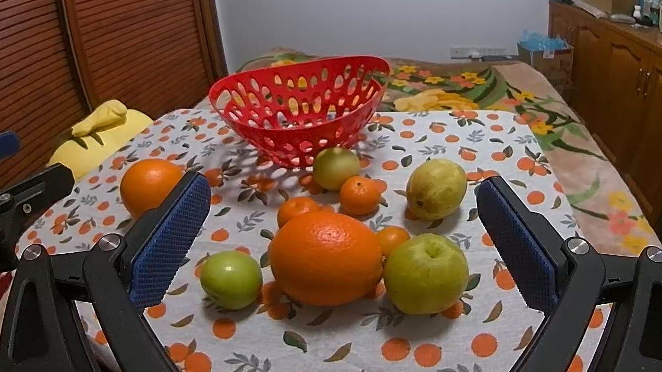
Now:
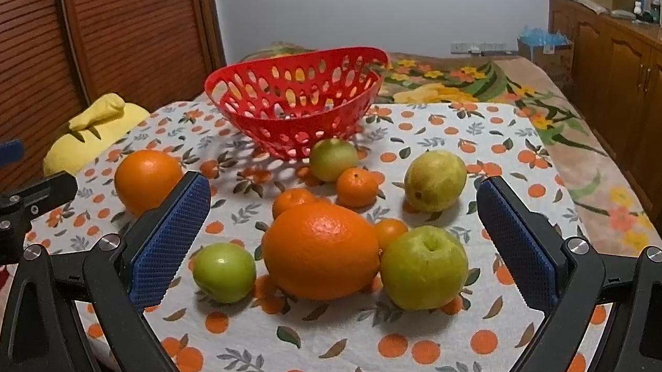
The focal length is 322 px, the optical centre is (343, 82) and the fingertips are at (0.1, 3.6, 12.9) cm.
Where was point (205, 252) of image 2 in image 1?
[212, 260]
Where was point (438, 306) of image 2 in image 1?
[439, 310]
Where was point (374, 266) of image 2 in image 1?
[377, 273]
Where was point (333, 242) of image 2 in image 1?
[338, 249]
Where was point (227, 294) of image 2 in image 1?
[233, 300]
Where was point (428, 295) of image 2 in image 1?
[429, 300]
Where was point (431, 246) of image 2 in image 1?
[432, 254]
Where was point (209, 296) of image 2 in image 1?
[216, 302]
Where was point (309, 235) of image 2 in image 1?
[314, 243]
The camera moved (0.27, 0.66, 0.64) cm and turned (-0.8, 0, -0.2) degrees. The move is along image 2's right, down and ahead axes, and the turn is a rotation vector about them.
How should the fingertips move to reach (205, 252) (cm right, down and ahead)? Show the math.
Match in image 1: (212, 260)
Lens distortion: too large to triangulate
Estimated depth ≈ 20.9 cm
Right of the camera ≈ -10.8 cm
Down from the camera ≈ 13.3 cm
From the fingertips = (right, down, depth) − fingertips = (-10.8, 13.3, 20.9) − (0.1, 3.6, 12.9) = (-10.9, 9.7, 8.0) cm
Between the fingers? no
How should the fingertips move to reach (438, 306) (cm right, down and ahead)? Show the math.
Match in image 1: (439, 310)
Lens distortion: too large to triangulate
Estimated depth ≈ 17.5 cm
Right of the camera ≈ 6.5 cm
Down from the camera ≈ 15.4 cm
From the fingertips = (right, down, depth) − fingertips = (6.5, 15.4, 17.5) − (0.1, 3.6, 12.9) = (6.4, 11.8, 4.6) cm
Between the fingers? no
